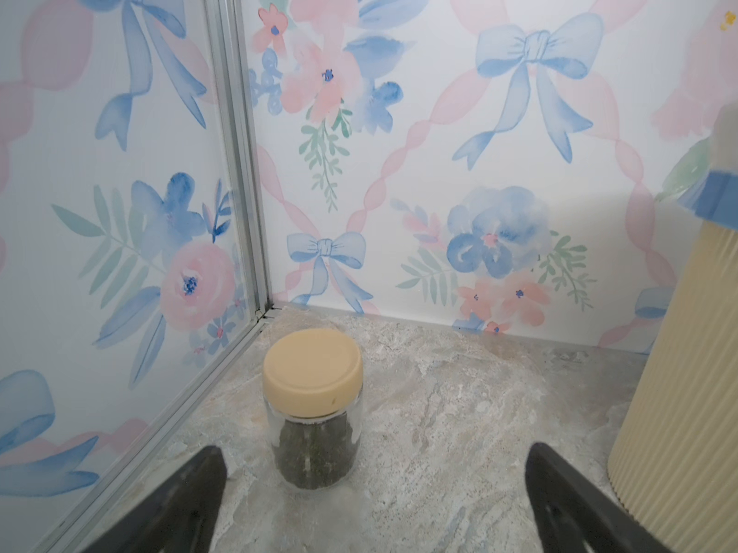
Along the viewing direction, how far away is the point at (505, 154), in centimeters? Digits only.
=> 43.0
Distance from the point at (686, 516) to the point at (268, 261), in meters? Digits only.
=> 0.577
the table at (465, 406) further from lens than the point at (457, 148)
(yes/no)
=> No.
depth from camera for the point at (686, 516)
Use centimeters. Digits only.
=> 21.6
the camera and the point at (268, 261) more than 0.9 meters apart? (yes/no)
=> No.
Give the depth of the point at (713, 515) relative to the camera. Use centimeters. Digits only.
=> 19.9
